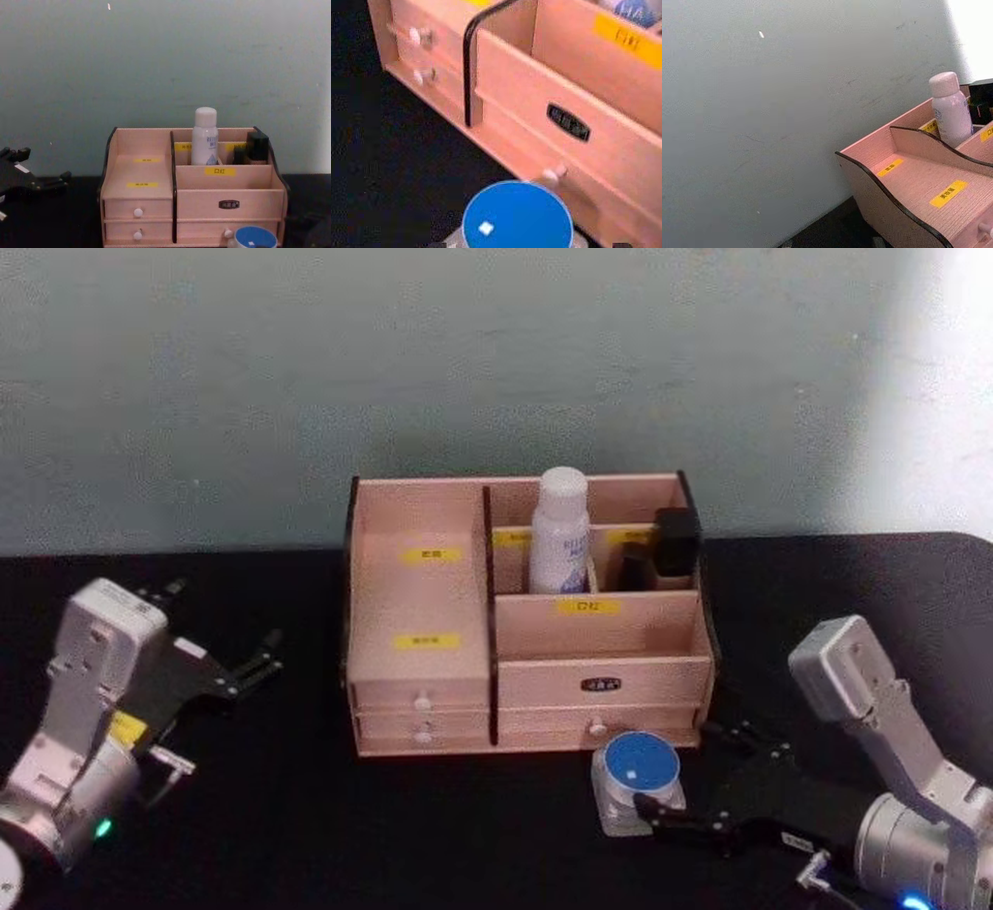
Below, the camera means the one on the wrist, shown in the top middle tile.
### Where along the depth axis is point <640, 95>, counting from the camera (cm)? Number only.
25.3

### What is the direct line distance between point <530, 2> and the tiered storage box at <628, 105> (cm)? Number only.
9.5

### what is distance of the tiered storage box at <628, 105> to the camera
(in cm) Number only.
26.5

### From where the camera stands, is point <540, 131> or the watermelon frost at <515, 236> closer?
watermelon frost at <515, 236>

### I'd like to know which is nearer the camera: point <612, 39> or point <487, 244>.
point <487, 244>

